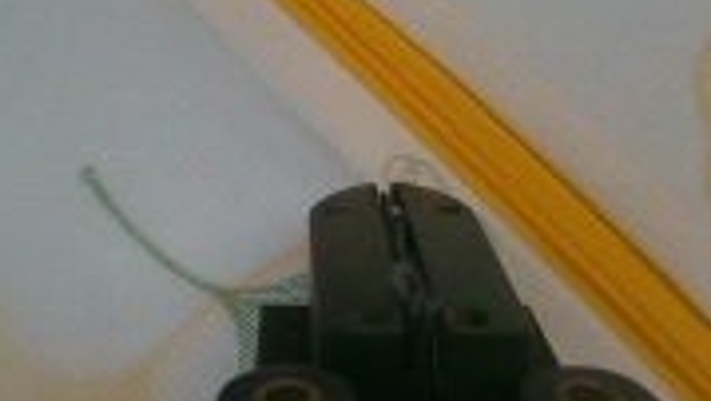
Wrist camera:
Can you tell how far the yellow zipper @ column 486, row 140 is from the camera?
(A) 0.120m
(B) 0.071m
(A)
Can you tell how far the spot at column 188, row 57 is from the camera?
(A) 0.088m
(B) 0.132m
(B)
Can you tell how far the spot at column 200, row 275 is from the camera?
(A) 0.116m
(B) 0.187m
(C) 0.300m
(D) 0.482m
(A)
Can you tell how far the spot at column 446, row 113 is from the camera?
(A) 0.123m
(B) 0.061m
(A)
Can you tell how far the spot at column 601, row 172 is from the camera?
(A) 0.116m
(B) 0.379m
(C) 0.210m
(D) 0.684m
(A)
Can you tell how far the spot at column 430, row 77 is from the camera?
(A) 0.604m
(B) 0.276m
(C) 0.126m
(C)
